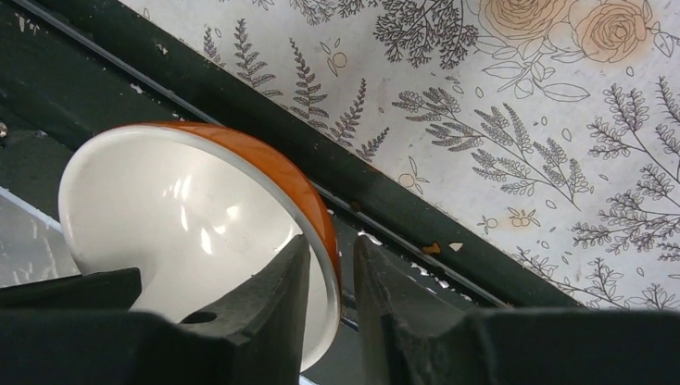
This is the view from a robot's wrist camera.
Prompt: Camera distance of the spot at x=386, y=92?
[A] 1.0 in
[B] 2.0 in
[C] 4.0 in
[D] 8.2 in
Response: [D] 8.2 in

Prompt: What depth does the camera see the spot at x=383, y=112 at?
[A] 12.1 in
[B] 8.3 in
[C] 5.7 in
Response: [B] 8.3 in

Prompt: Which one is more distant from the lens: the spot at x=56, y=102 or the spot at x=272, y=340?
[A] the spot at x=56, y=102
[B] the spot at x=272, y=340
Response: [A] the spot at x=56, y=102

